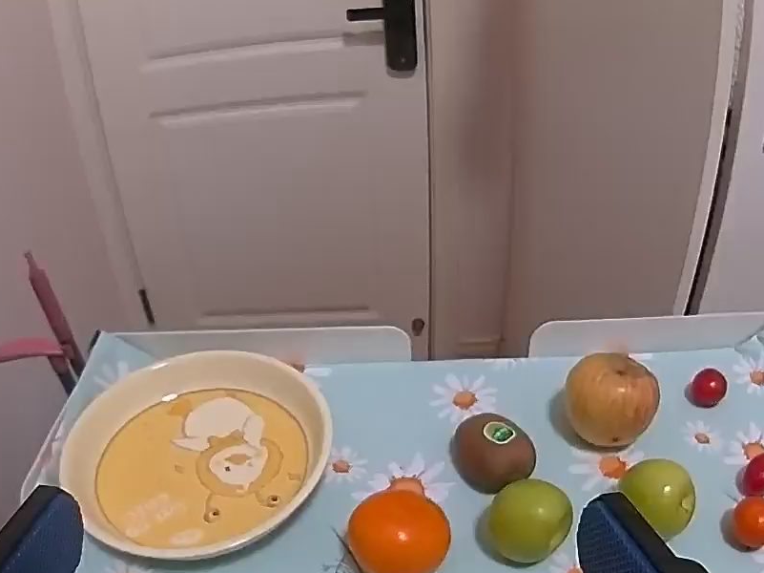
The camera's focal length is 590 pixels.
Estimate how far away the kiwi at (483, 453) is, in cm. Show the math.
True size: about 5.3 cm
Endpoints: (456, 467), (526, 433)
Size in pixels = sqrt((526 - 456)^2 + (467 - 433)^2) = 78 px
Depth = focal length * true size / size in pixels = 590 * 5.3 / 78 = 40.1 cm
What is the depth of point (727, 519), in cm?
32.8
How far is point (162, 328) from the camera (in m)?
1.588
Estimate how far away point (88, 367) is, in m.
0.457
